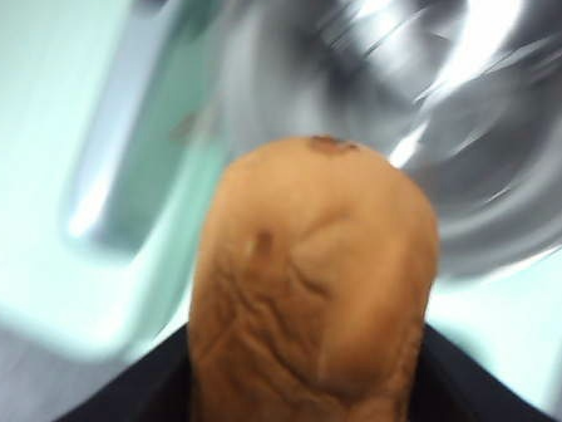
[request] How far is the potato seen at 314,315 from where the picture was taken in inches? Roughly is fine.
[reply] 3
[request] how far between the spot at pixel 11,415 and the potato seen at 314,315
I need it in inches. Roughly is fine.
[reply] 15
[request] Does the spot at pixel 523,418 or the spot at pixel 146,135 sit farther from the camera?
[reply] spot at pixel 146,135
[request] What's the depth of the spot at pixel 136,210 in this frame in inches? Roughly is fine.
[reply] 10
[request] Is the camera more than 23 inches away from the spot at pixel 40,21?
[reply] No.
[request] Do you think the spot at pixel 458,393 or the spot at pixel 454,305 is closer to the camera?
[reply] spot at pixel 458,393
